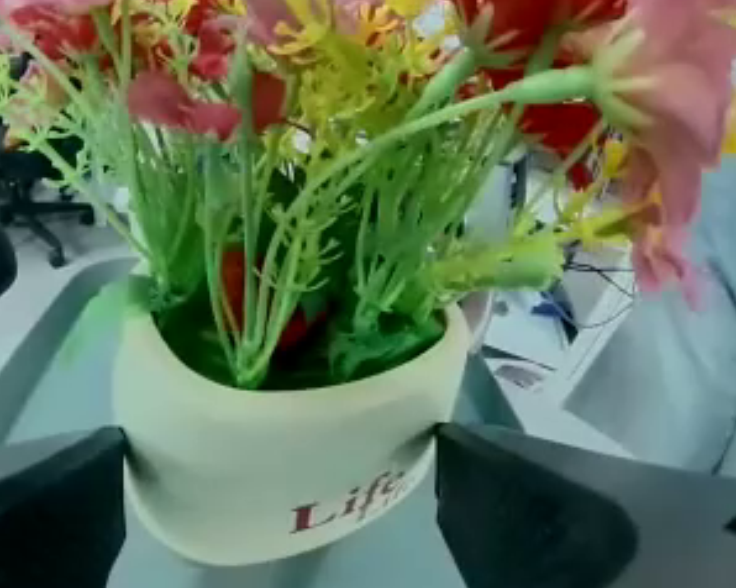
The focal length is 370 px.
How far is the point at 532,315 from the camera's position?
135.4 cm

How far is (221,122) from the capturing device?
0.056m

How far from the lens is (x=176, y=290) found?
81 mm

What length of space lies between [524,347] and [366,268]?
1257 mm

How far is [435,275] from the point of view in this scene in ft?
0.312

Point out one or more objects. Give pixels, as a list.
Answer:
- cream pot [267,455]

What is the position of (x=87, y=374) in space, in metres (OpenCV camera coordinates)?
(-0.131, 0.042, 0.146)

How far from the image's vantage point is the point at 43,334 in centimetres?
14.6

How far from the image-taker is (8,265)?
0.494 metres

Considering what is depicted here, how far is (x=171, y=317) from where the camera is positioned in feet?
0.264

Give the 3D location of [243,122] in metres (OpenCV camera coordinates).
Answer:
(-0.021, -0.030, 0.058)

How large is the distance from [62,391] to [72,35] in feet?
0.506

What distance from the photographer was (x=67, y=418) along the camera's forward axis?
0.125m
